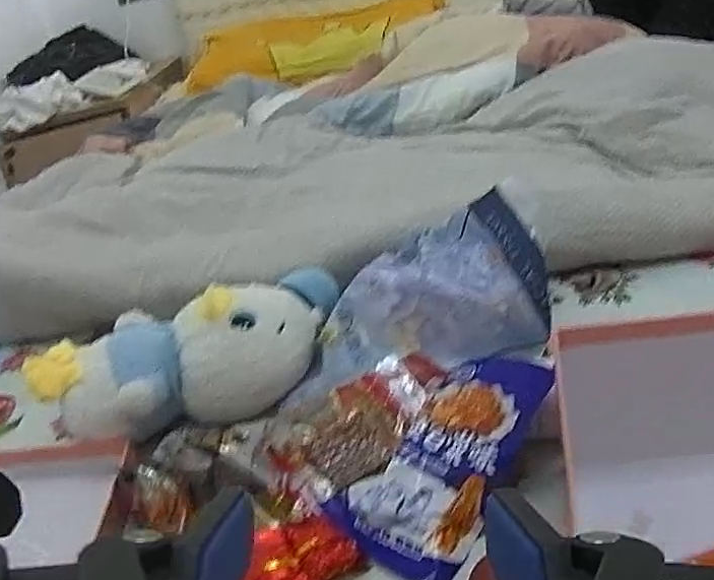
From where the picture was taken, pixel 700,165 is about eighty centimetres away.
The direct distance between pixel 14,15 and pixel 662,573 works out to two hundred thirty-five centimetres.
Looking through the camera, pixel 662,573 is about eight centimetres away.
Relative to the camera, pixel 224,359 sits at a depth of fifty-nine centimetres.
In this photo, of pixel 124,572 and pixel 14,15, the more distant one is pixel 14,15.
